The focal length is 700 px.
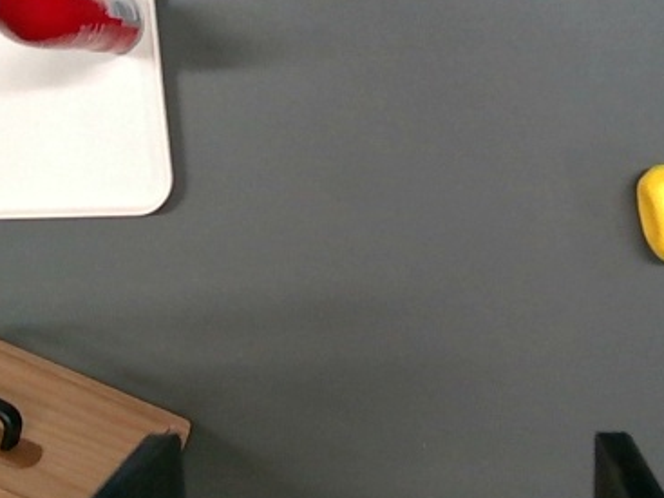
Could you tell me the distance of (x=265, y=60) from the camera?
1.955ft

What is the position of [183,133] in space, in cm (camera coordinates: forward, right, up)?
(62.6, -12.8, 10.2)

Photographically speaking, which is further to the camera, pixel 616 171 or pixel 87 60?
pixel 87 60

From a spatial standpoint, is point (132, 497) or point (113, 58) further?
point (113, 58)

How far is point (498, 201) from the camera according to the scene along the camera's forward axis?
583 millimetres

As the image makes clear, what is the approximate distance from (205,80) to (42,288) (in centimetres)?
25.4

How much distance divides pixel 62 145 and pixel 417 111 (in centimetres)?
31.9

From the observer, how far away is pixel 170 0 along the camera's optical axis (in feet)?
1.97

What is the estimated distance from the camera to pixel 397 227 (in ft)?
1.99

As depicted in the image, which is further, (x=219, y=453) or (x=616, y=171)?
(x=219, y=453)

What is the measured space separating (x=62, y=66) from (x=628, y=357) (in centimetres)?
55.9

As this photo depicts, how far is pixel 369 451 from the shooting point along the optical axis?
66.3 centimetres

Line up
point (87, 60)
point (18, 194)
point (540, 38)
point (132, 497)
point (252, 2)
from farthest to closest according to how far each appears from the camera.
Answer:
point (18, 194) > point (87, 60) > point (252, 2) > point (540, 38) > point (132, 497)

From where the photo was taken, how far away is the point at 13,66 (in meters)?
0.64

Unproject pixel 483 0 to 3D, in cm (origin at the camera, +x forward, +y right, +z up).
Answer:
(54.6, 12.3, 20.2)

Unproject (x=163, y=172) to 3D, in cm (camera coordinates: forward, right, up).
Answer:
(63.7, -14.6, 6.8)

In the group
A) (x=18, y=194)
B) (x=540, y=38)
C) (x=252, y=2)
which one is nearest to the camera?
(x=540, y=38)

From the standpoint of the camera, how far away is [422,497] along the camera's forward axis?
0.66 meters

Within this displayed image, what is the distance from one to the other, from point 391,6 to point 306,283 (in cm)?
25.1

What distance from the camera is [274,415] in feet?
2.21

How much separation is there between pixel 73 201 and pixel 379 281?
0.938ft

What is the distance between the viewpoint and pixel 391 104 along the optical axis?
1.909 ft

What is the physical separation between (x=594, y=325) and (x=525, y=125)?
18.5 cm
